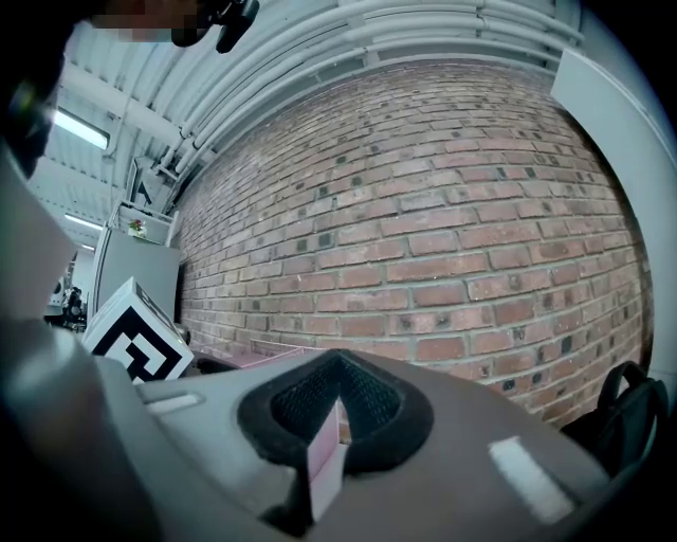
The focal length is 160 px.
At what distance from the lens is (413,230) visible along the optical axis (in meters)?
0.355

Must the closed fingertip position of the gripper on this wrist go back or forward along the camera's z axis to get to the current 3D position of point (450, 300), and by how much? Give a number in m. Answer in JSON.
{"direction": "forward", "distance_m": 0.192}

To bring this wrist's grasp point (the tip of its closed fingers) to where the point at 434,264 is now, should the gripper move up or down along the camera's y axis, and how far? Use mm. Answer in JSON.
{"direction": "up", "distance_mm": 71}

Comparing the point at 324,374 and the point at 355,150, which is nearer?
the point at 324,374

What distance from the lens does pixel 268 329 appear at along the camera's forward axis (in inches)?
18.65

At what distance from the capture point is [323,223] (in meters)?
0.460

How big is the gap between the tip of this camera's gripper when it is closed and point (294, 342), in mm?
371

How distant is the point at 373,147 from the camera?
0.442m

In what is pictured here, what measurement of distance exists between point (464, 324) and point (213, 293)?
3.088 ft

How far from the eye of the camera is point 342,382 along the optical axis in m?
0.096

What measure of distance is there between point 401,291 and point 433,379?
0.969 feet

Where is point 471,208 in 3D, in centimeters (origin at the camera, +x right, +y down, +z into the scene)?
(32.2, -15.5, 30.5)

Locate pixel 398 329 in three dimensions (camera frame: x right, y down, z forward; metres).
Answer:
(0.134, 0.128, 0.331)

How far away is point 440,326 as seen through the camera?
297mm

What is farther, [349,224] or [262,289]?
[262,289]

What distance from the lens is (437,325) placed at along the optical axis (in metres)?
0.300

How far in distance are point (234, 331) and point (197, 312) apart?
0.406 m

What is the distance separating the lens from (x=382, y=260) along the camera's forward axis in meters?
0.375

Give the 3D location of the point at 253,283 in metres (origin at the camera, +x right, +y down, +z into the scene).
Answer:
(-0.304, 0.040, 0.537)

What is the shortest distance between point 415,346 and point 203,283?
0.981 metres

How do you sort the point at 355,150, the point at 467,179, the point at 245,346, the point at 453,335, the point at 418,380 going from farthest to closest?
the point at 245,346
the point at 355,150
the point at 467,179
the point at 453,335
the point at 418,380

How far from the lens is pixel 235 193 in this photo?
0.739 meters

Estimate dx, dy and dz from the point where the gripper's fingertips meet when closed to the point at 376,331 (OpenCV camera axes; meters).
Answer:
(0.095, 0.084, 0.242)

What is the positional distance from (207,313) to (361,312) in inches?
29.77

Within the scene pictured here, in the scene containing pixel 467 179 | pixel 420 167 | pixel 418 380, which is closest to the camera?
pixel 418 380

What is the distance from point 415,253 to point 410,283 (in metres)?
0.069

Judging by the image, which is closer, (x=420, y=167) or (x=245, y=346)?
(x=420, y=167)
